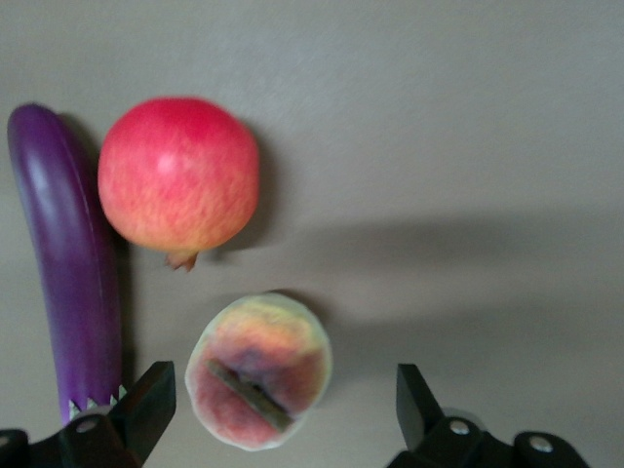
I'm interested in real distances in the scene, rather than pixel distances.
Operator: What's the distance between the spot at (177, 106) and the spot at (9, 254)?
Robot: 18.4 centimeters
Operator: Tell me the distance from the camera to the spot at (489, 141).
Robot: 20.9 centimeters
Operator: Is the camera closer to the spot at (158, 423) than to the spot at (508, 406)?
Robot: Yes
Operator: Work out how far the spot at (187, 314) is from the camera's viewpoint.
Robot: 24.6 centimeters
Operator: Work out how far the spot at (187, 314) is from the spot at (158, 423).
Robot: 11.6 centimeters
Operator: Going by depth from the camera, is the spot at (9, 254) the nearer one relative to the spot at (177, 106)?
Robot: No
